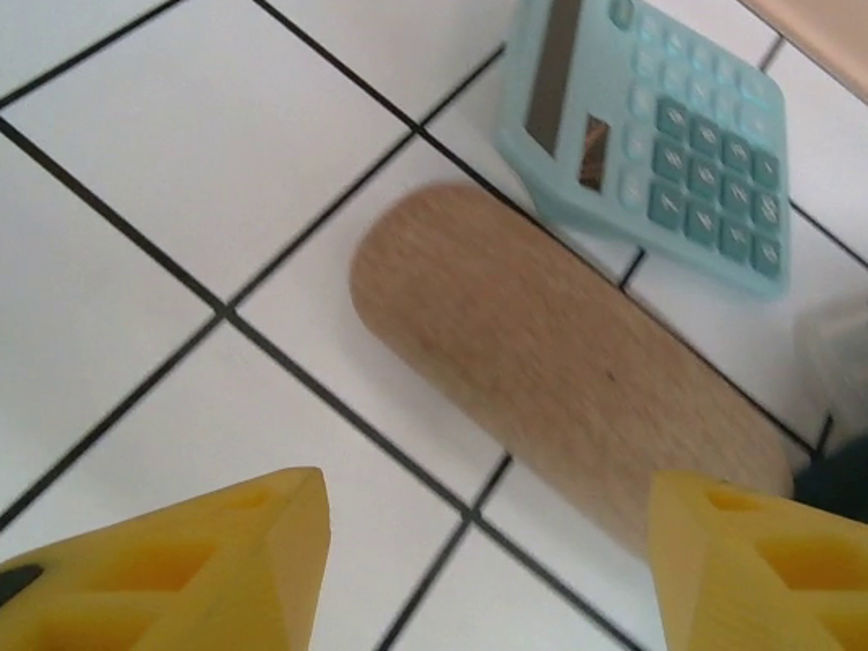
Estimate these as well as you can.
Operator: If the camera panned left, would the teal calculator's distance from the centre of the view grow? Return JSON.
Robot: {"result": "yes"}
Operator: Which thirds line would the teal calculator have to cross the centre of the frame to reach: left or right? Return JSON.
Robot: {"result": "left"}
